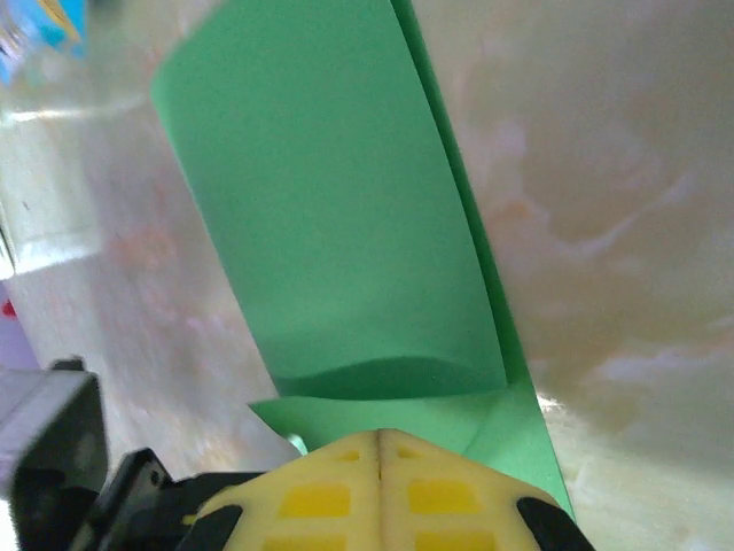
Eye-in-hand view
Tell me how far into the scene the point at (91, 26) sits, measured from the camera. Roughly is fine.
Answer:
Approx. 18 cm.
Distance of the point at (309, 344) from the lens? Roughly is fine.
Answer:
Approx. 14 cm.
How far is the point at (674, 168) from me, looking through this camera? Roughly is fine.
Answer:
Approx. 7 cm.
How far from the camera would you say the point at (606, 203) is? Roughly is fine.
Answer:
Approx. 7 cm.
